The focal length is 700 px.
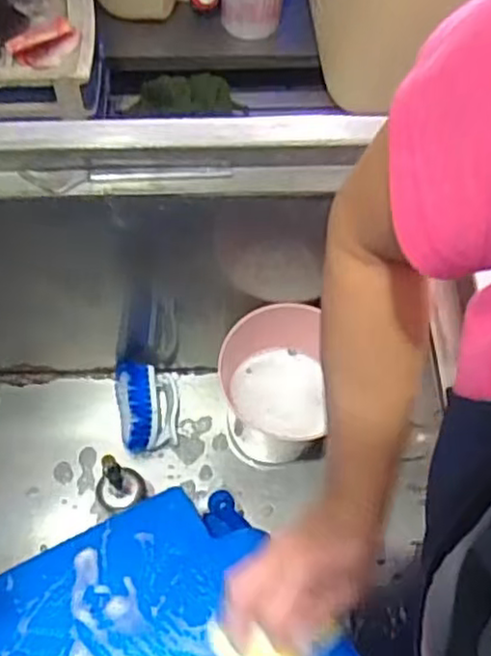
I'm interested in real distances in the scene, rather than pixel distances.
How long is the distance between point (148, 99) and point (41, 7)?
0.23m

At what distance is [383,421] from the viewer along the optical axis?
19.45 inches

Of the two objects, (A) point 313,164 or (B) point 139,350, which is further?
(B) point 139,350

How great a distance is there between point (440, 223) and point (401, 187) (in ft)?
0.10

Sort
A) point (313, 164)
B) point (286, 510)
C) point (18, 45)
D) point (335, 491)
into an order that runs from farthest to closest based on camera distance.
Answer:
point (286, 510) > point (18, 45) > point (313, 164) > point (335, 491)

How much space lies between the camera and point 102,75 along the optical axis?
77.2 cm

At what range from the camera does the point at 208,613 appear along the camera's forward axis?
0.56 m

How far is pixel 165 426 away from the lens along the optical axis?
86.5cm

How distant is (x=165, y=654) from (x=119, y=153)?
392 mm

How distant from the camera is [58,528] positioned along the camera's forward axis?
84.0 centimetres

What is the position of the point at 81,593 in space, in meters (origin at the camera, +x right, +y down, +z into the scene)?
(-0.146, 0.235, 0.606)

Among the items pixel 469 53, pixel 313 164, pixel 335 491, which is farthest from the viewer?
pixel 313 164

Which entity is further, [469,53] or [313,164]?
[313,164]

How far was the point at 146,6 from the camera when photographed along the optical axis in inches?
66.48

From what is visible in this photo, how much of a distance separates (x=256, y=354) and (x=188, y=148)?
33.3cm

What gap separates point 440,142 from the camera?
0.29 m

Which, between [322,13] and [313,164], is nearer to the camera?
[313,164]

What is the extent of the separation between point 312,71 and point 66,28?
386mm

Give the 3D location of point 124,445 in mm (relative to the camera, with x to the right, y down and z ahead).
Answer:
(-148, 144, 846)

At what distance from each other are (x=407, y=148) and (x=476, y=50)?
5.7 cm

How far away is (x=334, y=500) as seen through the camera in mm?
504

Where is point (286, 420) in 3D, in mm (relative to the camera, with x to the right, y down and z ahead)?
(45, 105, 788)

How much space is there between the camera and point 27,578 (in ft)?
2.14
